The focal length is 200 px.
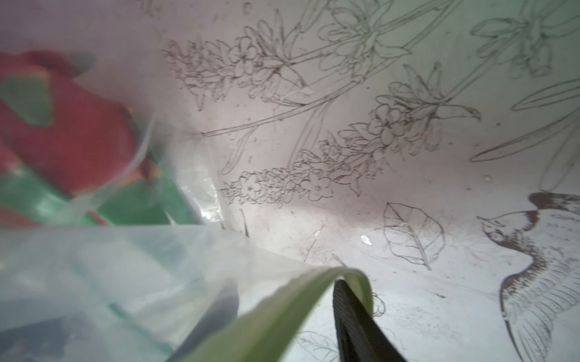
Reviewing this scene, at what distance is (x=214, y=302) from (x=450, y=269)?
19.7 cm

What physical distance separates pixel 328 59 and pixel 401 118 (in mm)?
56

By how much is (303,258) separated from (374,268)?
0.051 metres

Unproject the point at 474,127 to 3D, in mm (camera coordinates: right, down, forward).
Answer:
(106, -26, 114)

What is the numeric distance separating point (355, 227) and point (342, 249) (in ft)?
0.061

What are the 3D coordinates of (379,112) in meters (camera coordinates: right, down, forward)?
(0.058, -0.037, 0.125)

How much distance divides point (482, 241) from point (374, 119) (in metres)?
0.097

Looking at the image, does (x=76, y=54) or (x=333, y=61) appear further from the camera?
(x=76, y=54)

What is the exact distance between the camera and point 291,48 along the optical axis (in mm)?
130

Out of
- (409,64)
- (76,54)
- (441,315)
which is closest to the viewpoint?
(409,64)

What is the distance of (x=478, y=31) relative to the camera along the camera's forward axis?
0.105 meters

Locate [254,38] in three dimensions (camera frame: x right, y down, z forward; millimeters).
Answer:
(-20, -86, 134)

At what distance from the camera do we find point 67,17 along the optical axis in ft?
0.554

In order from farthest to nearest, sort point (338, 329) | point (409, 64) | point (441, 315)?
point (441, 315)
point (409, 64)
point (338, 329)

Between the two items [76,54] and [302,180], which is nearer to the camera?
[302,180]

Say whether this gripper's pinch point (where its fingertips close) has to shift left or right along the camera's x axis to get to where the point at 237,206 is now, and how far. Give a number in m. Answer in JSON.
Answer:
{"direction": "left", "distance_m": 0.039}

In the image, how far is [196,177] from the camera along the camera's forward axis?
170mm

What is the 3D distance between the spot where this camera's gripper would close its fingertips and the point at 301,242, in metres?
0.063

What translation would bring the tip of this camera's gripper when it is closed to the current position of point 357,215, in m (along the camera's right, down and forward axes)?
(0.050, -0.026, 0.047)

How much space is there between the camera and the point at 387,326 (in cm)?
15.4

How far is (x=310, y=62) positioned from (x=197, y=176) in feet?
0.389

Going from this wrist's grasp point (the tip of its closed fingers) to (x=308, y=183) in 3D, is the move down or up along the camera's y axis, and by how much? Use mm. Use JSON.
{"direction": "up", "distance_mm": 47}

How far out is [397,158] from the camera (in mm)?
128

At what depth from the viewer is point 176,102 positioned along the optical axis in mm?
159

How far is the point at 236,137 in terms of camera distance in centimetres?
15.2

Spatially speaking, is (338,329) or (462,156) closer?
(338,329)

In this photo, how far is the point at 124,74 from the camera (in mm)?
166
